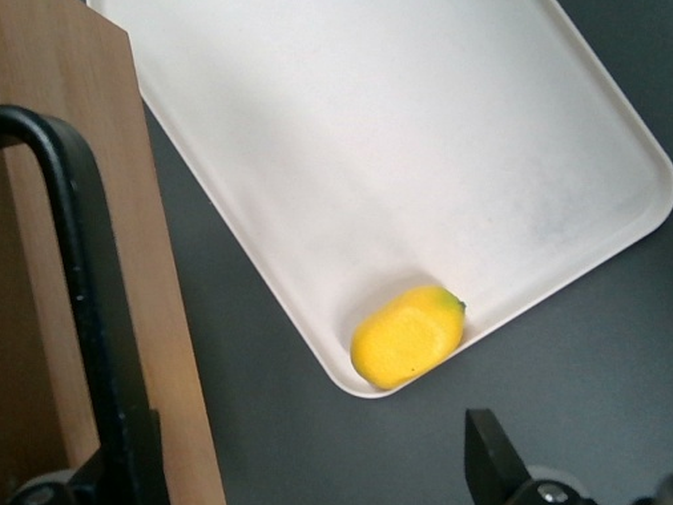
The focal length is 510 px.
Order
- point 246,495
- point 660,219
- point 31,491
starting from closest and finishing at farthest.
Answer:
point 31,491, point 660,219, point 246,495

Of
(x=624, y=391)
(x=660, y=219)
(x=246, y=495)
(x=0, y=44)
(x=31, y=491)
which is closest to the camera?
(x=31, y=491)

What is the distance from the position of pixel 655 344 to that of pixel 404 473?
7.85 inches

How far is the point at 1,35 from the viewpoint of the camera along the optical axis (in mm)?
148

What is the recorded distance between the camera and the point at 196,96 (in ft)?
1.25

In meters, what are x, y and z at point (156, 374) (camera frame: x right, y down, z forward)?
(-0.066, 0.044, 0.188)

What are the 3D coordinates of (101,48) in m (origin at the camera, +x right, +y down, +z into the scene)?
(-0.094, -0.082, 0.204)

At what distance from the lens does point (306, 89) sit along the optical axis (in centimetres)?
36.9

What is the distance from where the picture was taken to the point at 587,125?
13.34 inches

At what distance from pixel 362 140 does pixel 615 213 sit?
179 millimetres

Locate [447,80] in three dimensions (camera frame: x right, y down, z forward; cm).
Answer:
(7.7, -12.0, 35.2)

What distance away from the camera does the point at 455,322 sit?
33.0 centimetres

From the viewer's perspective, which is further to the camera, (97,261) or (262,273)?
(262,273)

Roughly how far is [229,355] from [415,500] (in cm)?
17.9

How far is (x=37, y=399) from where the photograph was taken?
0.13 meters

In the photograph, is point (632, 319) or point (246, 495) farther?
point (246, 495)

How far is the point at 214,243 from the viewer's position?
394 mm

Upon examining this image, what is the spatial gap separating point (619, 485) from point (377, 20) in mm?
370

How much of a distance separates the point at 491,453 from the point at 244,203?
0.988ft

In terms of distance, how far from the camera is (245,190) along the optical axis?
1.255 ft

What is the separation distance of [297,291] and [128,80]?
202 mm

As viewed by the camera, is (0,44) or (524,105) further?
(524,105)

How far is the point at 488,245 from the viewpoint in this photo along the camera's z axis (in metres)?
0.36
